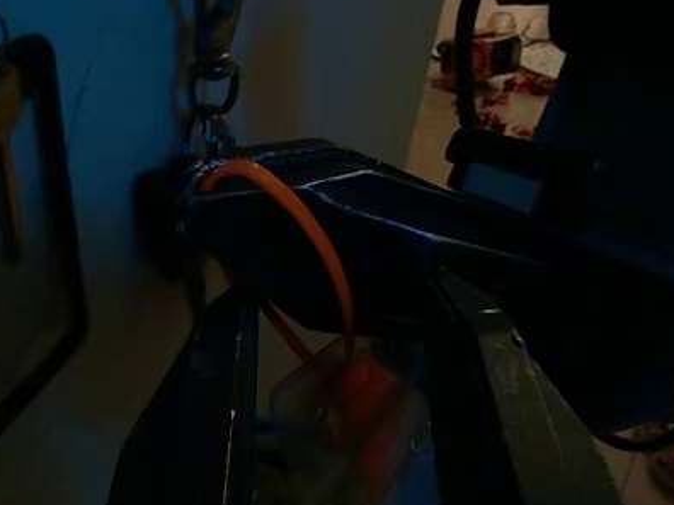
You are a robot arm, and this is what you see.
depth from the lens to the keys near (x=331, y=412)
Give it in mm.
It's 117 millimeters away.
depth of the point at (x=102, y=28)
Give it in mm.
It's 183 millimeters away.
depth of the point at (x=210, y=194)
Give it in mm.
It's 101 millimeters away.
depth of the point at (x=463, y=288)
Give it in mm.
It's 99 millimeters away.
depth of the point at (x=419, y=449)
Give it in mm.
It's 108 millimeters away.
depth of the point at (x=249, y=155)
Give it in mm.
It's 105 millimeters away.
